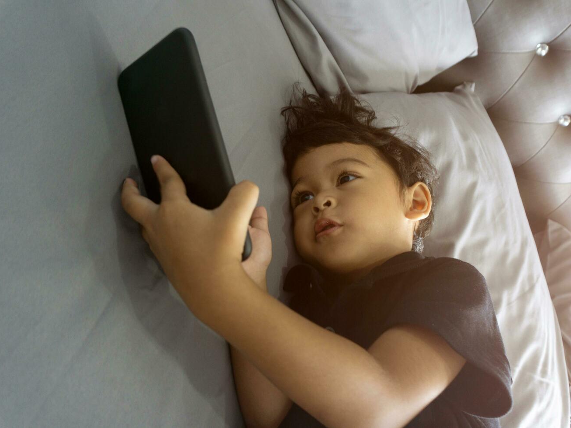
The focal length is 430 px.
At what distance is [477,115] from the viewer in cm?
106

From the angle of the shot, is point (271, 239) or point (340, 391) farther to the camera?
point (271, 239)

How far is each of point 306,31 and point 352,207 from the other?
40cm

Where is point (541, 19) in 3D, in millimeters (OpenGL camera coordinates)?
(622, 473, -1023)

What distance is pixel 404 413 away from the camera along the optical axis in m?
0.43

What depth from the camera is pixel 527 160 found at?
1.21 metres

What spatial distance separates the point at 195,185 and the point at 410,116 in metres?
0.61

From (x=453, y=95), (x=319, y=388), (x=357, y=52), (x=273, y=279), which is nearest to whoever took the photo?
(x=319, y=388)

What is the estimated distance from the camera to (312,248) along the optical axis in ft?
2.14

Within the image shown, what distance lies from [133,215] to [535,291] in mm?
806

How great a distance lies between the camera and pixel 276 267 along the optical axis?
62cm

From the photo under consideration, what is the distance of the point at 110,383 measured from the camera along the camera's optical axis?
14.9 inches

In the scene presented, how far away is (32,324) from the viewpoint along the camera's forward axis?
1.10 ft

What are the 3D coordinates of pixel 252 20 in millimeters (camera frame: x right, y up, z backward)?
(-54, 315, -696)

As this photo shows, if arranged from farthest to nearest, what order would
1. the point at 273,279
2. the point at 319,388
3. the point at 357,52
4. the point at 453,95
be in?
the point at 453,95 → the point at 357,52 → the point at 273,279 → the point at 319,388

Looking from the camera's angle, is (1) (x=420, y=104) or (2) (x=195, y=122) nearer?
(2) (x=195, y=122)

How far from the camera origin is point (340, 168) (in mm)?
676

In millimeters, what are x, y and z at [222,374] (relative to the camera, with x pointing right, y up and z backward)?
(-76, -193, -518)

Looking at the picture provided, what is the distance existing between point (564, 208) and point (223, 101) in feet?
3.76

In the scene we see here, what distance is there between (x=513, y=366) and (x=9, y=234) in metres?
0.81

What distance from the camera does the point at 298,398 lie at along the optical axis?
1.33 feet

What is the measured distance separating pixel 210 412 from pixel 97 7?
0.45 m

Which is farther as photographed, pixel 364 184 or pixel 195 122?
pixel 364 184
